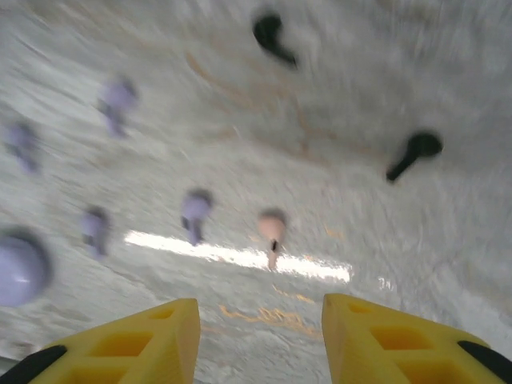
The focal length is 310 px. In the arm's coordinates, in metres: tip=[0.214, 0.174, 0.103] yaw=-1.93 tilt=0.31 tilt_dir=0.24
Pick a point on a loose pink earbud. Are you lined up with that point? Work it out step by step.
Loose pink earbud: at (273, 228)
Where the gripper would land: (287, 220)
Error right in the picture ~ -0.008 m
Error up in the picture ~ -0.004 m
Picture right, in the arm's axes = (cos(yaw), sin(yaw)) = (cos(-1.93), sin(-1.93)) = (-0.352, -0.936)
Picture up, in the arm's axes = (-sin(yaw), cos(yaw)) = (0.936, -0.352)
Move = error right * picture right + error up * picture up = -0.008 * (-0.352, -0.936) + (-0.004) * (0.936, -0.352) = (-0.001, 0.009) m
Target = tip + move = (0.214, 0.174) + (-0.001, 0.009) = (0.213, 0.183) m
Distance to move = sqrt((-0.001)**2 + 0.009**2) = 0.009 m
Lined up (within 0.02 m)? 0.009 < 0.02, so yes
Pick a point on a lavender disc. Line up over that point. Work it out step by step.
Lavender disc: at (20, 268)
Where the gripper would land: (287, 220)
Error right in the picture ~ -0.184 m
Error up in the picture ~ -0.037 m
Picture right, in the arm's axes = (cos(yaw), sin(yaw)) = (cos(-1.93), sin(-1.93)) = (-0.352, -0.936)
Picture up, in the arm's axes = (-sin(yaw), cos(yaw)) = (0.936, -0.352)
Move = error right * picture right + error up * picture up = -0.184 * (-0.352, -0.936) + (-0.037) * (0.936, -0.352) = (0.030, 0.185) m
Target = tip + move = (0.214, 0.174) + (0.030, 0.185) = (0.244, 0.359) m
Distance to move = sqrt(0.030**2 + 0.185**2) = 0.187 m
Lined up before moving (within 0.02 m)? 0.187 >= 0.02, so no
